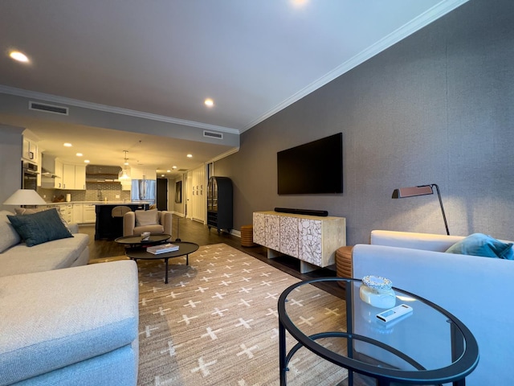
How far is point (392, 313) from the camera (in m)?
1.018
